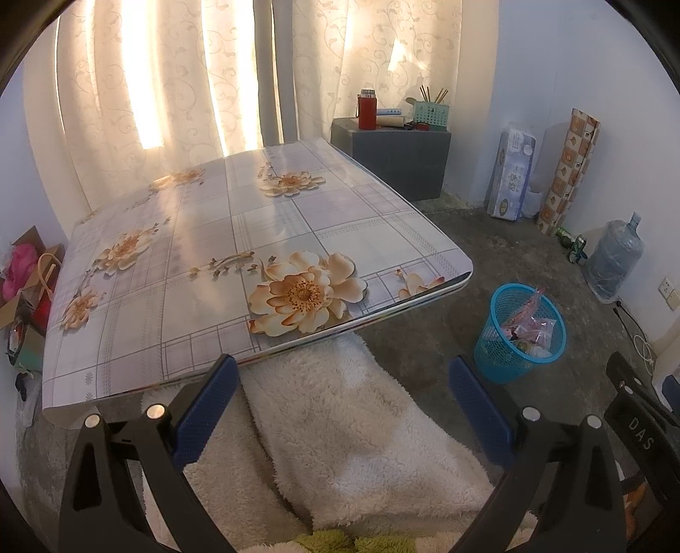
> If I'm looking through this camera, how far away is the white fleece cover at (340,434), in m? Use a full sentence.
The white fleece cover at (340,434) is at a depth of 0.160 meters.
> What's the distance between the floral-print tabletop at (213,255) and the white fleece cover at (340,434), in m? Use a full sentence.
The segment joining the floral-print tabletop at (213,255) and the white fleece cover at (340,434) has a length of 0.234 meters.
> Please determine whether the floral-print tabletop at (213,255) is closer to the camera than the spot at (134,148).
Yes
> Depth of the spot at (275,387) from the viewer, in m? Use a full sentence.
The distance between the lens and the spot at (275,387) is 0.187 meters.
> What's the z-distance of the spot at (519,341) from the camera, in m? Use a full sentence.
The depth of the spot at (519,341) is 0.493 meters.
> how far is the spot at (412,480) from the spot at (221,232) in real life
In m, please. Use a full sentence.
The Euclidean distance from the spot at (221,232) to the spot at (412,480) measures 0.335 meters.
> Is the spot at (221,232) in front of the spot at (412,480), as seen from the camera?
No
